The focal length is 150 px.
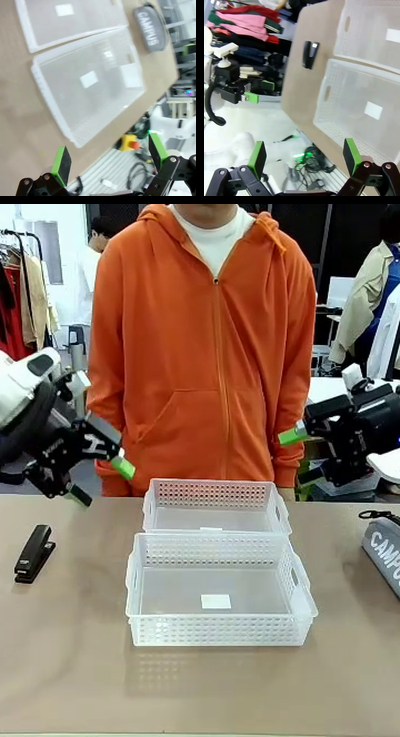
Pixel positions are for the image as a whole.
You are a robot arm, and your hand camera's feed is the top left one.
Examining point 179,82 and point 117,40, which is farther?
point 179,82

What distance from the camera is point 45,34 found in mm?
327

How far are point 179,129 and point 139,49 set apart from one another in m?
0.45

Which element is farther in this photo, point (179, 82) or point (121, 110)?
point (179, 82)

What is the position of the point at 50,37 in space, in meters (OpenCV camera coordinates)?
(-0.120, -0.152, 0.337)

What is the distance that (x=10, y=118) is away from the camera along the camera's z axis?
28.7 centimetres

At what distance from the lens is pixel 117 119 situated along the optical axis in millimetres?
492

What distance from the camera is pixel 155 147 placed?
0.11 meters

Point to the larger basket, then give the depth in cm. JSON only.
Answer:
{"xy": [55, 106], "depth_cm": 28.1}

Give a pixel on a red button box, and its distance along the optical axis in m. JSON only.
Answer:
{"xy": [130, 144], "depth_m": 0.641}

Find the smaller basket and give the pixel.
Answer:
(26, 33)

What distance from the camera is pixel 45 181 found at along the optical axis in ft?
0.29

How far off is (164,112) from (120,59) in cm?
230.2

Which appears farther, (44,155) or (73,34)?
(73,34)

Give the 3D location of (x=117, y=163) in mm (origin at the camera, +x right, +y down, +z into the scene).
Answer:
(91, 320, 676)

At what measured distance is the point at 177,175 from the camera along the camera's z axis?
85 millimetres

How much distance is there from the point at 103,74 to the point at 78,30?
0.491 feet

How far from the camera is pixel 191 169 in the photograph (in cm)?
8.3

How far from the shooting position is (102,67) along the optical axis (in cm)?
44.3

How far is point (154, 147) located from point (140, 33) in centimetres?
56.9
